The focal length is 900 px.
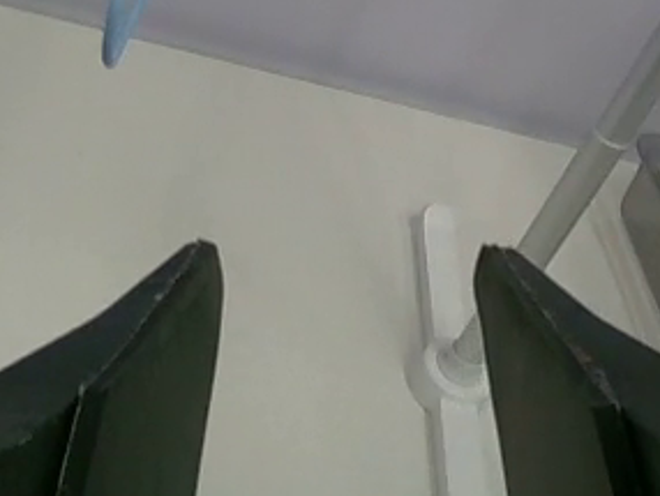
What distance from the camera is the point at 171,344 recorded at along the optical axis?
0.11 metres

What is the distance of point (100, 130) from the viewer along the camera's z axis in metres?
0.76

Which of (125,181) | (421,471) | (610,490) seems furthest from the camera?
(125,181)

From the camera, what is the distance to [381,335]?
71.1cm

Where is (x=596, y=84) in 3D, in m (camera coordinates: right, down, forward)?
(0.304, -0.187, 1.002)

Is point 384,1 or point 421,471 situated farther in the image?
point 384,1

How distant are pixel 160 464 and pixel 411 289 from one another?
0.66 m

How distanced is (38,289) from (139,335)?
0.55 m

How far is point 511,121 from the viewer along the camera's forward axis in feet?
3.39

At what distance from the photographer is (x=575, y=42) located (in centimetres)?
95.9

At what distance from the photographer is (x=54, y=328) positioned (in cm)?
60.8

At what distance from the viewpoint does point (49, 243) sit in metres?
0.66

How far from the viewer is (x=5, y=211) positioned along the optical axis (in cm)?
66.3

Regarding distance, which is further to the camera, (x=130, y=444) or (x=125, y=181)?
(x=125, y=181)

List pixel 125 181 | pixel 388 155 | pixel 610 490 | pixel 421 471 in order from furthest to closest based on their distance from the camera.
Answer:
pixel 388 155
pixel 125 181
pixel 421 471
pixel 610 490

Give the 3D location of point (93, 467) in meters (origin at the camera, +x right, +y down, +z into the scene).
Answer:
(-0.021, 0.019, 0.082)

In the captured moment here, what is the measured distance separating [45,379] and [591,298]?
2.600ft

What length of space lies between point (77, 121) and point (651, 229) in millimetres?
553

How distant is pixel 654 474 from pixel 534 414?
4.2 centimetres

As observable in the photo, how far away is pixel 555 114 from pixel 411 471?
0.55 metres

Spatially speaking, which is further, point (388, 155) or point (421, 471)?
point (388, 155)

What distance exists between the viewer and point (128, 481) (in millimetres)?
94

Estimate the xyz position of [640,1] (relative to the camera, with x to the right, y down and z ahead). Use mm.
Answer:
(332, -263, 926)
